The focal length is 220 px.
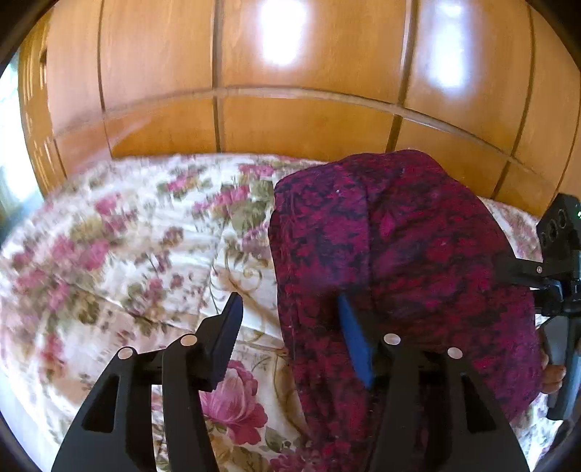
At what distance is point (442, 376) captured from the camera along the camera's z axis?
0.173 feet

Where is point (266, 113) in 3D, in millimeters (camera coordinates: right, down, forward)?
(-51, -282, 426)

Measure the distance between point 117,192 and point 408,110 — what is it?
61.9 centimetres

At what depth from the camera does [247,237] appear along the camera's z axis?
27.0 cm

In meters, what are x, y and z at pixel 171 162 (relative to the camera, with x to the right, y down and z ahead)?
(-0.247, -0.170, 0.399)

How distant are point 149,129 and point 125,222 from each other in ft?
1.121

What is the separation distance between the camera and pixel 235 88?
0.386m

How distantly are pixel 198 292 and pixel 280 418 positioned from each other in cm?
14.1

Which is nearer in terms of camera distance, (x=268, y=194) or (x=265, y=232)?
(x=265, y=232)

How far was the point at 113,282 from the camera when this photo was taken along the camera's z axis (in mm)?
200

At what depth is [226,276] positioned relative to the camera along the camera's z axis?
22.7 cm

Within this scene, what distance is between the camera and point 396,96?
1.176ft

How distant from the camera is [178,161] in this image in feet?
1.317

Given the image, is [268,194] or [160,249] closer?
[160,249]

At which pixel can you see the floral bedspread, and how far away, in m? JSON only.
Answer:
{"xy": [109, 254], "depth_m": 0.227}

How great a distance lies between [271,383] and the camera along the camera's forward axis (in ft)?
0.496

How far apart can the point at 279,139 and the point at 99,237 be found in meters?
0.410
